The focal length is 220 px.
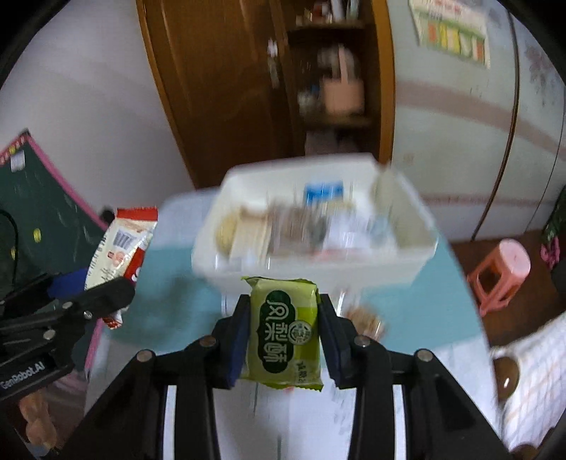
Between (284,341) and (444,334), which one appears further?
(444,334)

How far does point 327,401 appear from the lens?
192 millimetres

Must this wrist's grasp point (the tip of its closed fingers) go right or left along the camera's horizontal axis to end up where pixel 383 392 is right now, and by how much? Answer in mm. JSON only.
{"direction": "right", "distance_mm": 29}

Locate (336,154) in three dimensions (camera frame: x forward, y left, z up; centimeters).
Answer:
(101.0, -26.7, 45.2)

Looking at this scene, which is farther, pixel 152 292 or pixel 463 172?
pixel 463 172

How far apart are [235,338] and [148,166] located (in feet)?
4.523

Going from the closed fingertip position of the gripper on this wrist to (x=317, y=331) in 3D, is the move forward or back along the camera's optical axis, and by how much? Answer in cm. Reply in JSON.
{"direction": "back", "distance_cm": 3.1}

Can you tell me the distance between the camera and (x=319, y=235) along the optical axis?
26.7 cm

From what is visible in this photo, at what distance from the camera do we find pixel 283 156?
1.437 metres

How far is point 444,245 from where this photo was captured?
307mm

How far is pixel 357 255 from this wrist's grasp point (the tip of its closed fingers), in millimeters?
125

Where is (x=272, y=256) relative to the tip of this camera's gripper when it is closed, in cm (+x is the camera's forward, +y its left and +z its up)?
(17.9, 1.7, 1.9)

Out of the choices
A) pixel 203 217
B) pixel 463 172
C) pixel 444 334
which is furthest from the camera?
pixel 463 172

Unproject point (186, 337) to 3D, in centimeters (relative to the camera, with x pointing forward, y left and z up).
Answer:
(27.2, 14.1, -13.6)

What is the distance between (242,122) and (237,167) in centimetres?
36.1

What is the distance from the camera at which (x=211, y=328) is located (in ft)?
0.913

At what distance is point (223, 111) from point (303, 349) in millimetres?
1490

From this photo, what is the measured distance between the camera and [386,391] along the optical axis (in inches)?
1.90

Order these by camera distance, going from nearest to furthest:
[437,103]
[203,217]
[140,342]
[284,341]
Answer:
[284,341] < [140,342] < [203,217] < [437,103]

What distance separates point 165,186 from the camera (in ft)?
4.160

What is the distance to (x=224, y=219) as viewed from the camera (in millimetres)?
338

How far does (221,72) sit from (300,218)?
50.59 inches

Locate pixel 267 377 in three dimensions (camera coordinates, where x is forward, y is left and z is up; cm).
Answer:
(9.8, 0.8, -7.0)

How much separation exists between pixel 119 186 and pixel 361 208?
3.705 ft

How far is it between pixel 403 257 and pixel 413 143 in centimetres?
73.6

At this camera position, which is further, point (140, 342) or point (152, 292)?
point (152, 292)

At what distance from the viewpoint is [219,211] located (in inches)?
13.66
